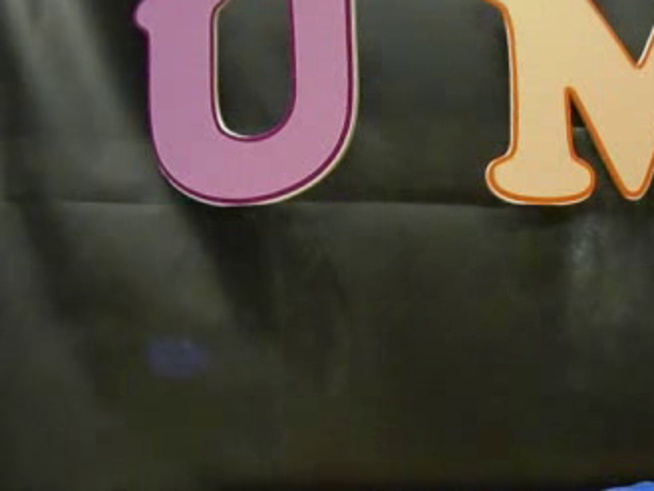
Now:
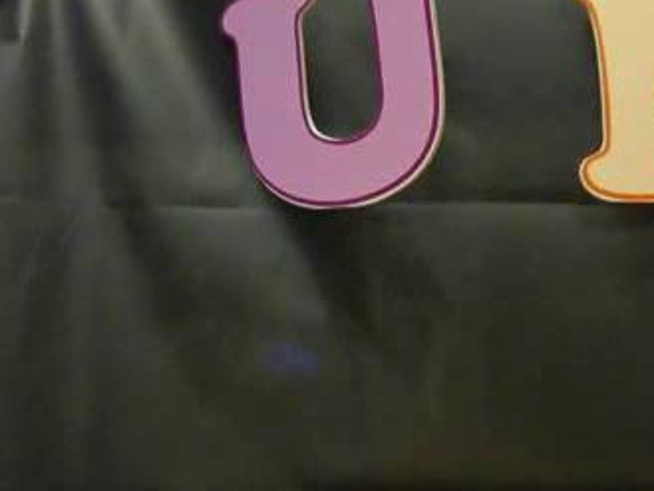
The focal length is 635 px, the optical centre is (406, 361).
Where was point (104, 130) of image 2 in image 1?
[9, 121]
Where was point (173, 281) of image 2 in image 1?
[74, 278]
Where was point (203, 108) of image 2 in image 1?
[110, 101]
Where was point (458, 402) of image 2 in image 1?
[360, 400]
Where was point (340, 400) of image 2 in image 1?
[242, 399]
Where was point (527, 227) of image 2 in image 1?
[432, 228]
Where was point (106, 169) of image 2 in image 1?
[9, 162]
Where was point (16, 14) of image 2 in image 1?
out of view
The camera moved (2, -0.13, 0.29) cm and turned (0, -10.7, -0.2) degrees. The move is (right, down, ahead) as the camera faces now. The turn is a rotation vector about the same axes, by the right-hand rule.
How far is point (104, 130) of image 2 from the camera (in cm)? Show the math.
Match in image 1: (9, 121)
Lens distortion: too large to triangulate
Estimated depth: about 62.9 cm
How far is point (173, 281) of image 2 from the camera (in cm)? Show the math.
Match in image 1: (74, 278)
Lens distortion: too large to triangulate
Estimated depth: about 62.7 cm
